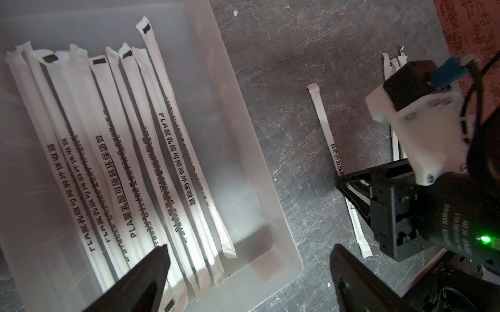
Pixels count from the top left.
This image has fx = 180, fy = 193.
Relative to where the gripper currently aims, the translucent storage box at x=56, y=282 lies 0.160 m left and 0.067 m down.
In the gripper's forward direction, the gap from the tips to the translucent storage box measures 0.023 m.
